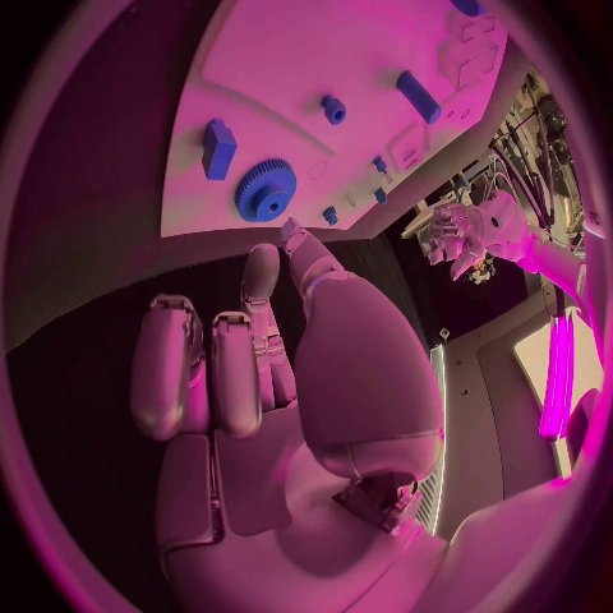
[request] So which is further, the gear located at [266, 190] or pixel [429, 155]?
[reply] pixel [429, 155]
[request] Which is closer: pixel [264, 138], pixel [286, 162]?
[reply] pixel [264, 138]
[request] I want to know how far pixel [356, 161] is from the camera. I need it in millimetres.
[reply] 180 mm
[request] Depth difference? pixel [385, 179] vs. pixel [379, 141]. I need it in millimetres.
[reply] 98 mm
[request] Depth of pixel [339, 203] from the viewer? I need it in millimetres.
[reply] 264 mm
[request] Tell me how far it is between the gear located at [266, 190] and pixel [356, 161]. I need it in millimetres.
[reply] 127 mm
